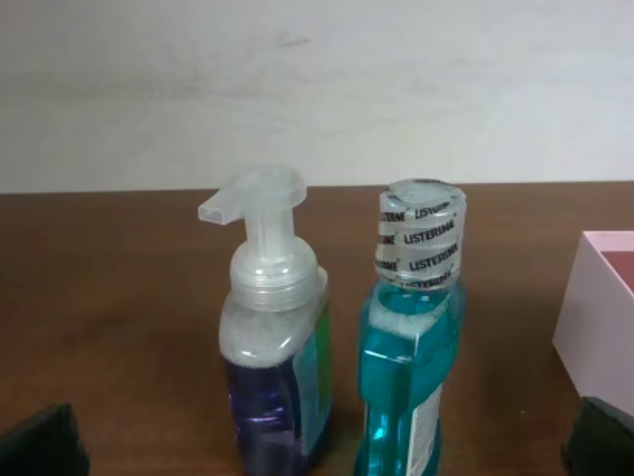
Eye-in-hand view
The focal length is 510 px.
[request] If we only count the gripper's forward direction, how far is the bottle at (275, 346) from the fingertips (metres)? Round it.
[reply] Roughly 0.11 metres.
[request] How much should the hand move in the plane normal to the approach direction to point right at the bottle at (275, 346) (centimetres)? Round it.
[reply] 2 centimetres left, 6 centimetres down.
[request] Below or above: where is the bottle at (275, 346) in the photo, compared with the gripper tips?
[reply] Above.
